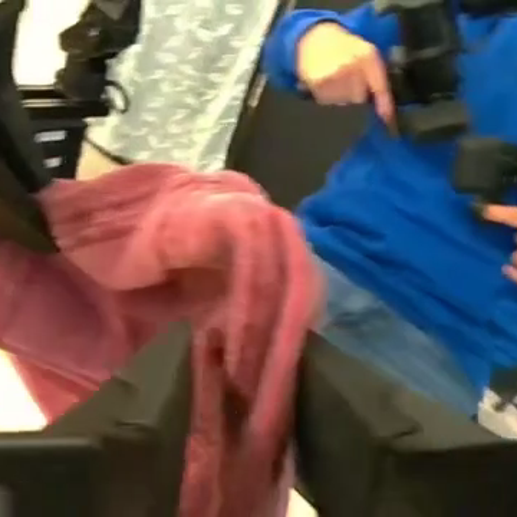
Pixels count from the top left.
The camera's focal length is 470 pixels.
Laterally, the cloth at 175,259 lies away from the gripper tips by 17 mm left.
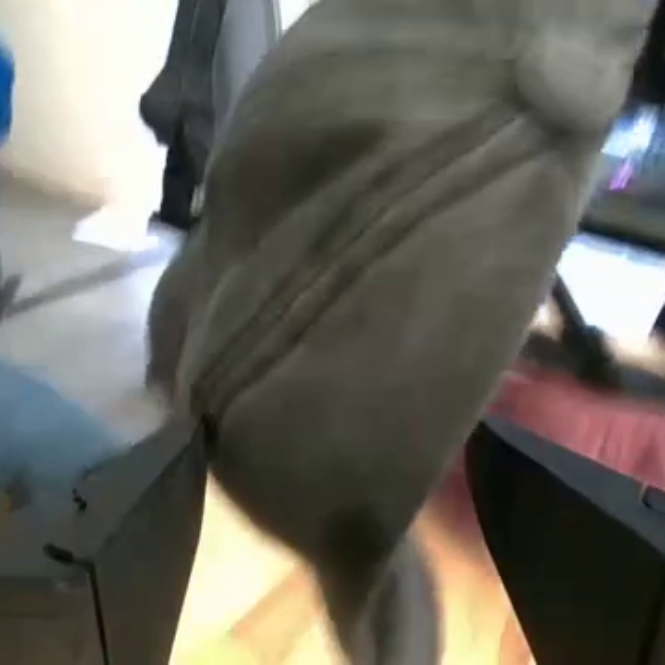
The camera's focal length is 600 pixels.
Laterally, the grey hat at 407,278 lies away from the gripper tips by 8 mm right.
